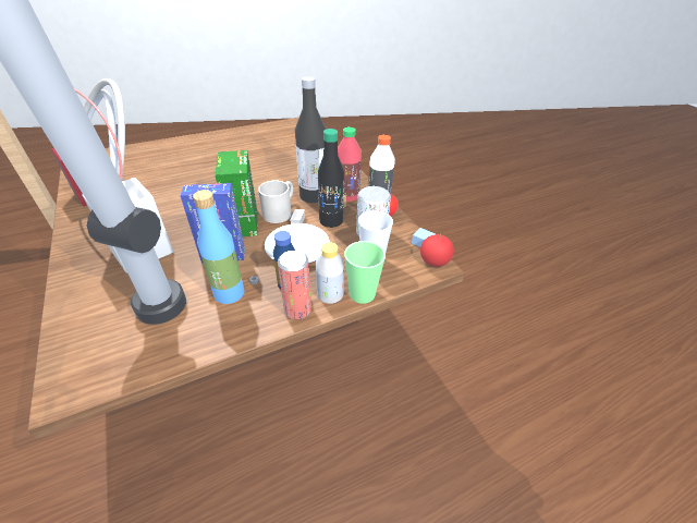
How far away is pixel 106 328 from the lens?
0.706 meters

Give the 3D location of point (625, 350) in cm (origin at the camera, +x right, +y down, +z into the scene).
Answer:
(117.7, 37.7, 163.2)

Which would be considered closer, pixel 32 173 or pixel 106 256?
pixel 106 256

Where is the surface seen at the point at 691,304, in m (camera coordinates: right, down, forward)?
(1.636, 0.206, 1.836)

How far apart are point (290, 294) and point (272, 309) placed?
87 mm

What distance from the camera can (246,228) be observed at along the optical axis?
896 millimetres

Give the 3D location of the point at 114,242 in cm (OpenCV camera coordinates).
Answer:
(-36.0, -2.9, 59.2)

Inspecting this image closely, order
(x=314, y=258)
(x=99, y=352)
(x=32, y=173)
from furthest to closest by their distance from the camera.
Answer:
(x=32, y=173), (x=314, y=258), (x=99, y=352)

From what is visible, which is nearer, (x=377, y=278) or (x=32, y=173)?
(x=377, y=278)

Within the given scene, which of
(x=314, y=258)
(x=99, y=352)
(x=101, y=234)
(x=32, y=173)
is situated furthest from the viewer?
(x=32, y=173)

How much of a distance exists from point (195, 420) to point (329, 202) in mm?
982

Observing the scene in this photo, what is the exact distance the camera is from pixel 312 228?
3.015ft

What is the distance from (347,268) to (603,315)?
1602 millimetres

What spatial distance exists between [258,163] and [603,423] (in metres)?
1.507

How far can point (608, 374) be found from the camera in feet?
5.065

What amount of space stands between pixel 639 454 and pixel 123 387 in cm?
159.3

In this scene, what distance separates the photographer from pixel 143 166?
1.148 metres

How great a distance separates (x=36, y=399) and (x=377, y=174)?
2.588 ft

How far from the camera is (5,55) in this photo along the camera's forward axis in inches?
15.93

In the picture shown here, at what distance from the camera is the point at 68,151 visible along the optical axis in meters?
0.488

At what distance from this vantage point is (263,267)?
2.741ft

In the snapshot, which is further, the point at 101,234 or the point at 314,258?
the point at 314,258

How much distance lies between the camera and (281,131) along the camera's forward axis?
1.351m
